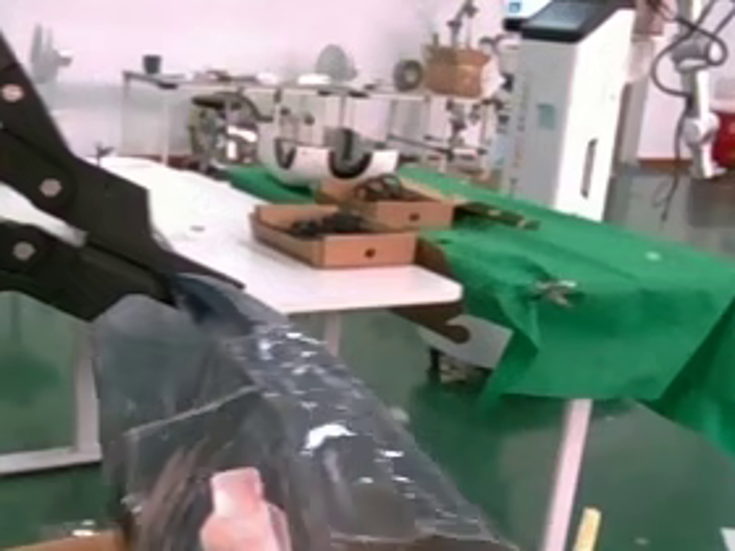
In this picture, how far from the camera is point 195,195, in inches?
Somewhere near 87.0 in.

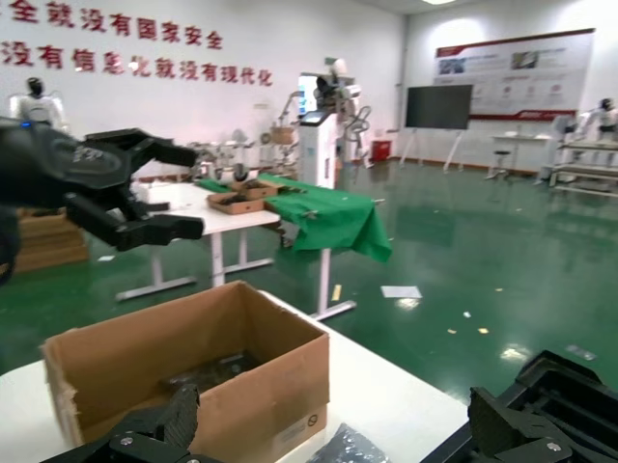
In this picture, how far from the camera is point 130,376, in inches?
Somewhere near 23.7 in.

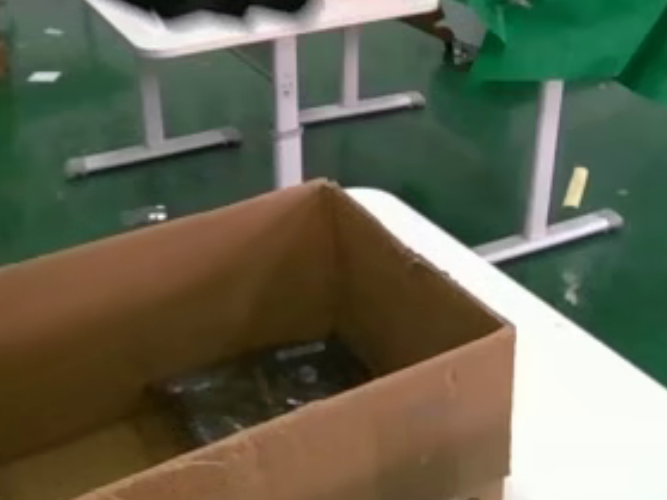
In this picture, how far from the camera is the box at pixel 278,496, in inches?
Somewhere near 21.3 in.

